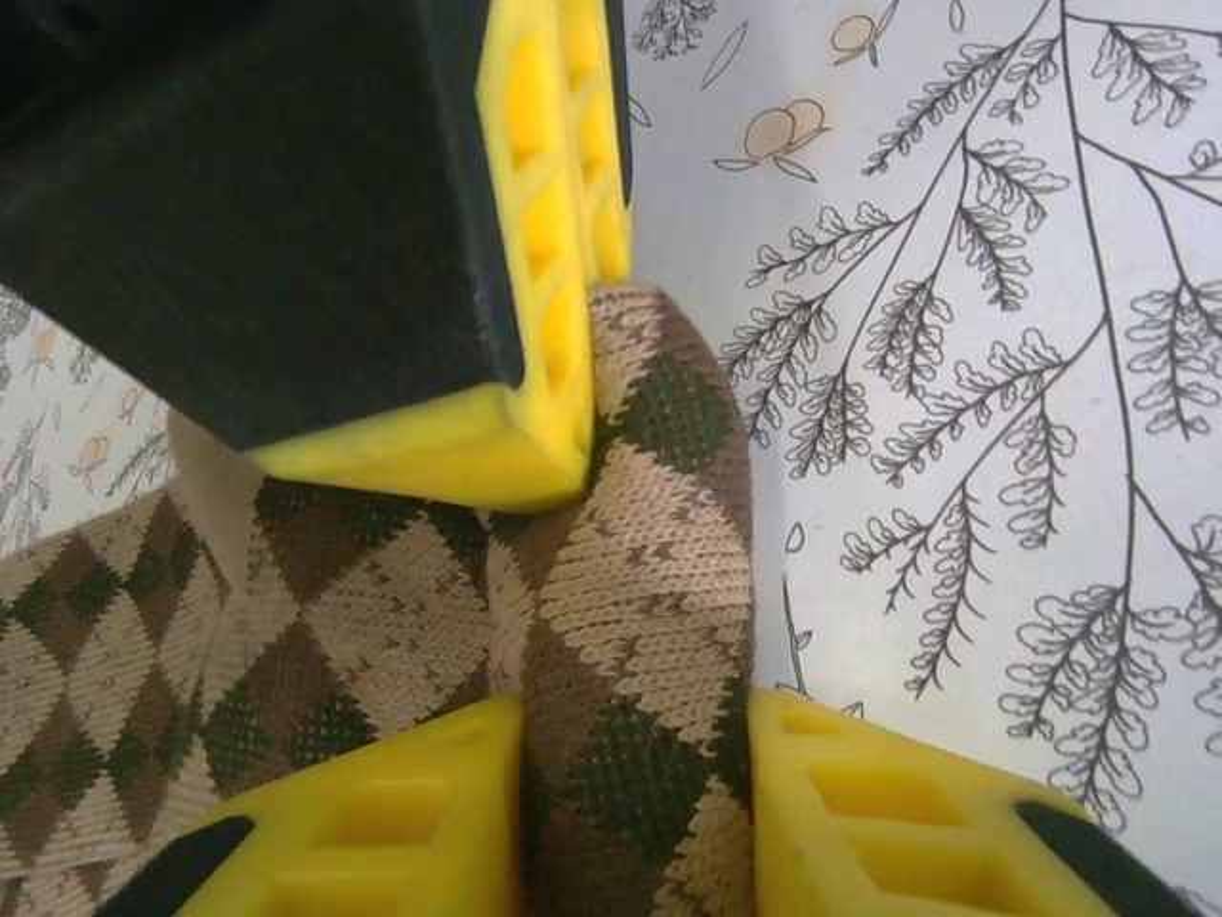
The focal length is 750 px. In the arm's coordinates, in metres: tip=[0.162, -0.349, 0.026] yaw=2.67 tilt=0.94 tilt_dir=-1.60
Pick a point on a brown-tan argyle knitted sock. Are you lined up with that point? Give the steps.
Brown-tan argyle knitted sock: pixel (239, 629)
Spot straight below the gripper: (631, 732)
Gap right in the picture ≈ -0.067 m
Gap up in the picture ≈ 0.016 m
Picture right, in the arm's axes = (cos(yaw), sin(yaw)) = (cos(2.67), sin(2.67)) = (-0.891, 0.454)
Picture up, in the arm's axes = (-sin(yaw), cos(yaw)) = (-0.454, -0.891)
Move = gap right * picture right + gap up * picture up = -0.067 * (-0.891, 0.454) + 0.016 * (-0.454, -0.891) = (0.052, -0.045) m
New position = tip + move = (0.162, -0.349) + (0.052, -0.045) = (0.214, -0.394) m
Length of the move = sqrt(0.052^2 + (-0.045)^2) = 0.069 m
Lined up (within 0.02 m)? 0.069 >= 0.02, so no
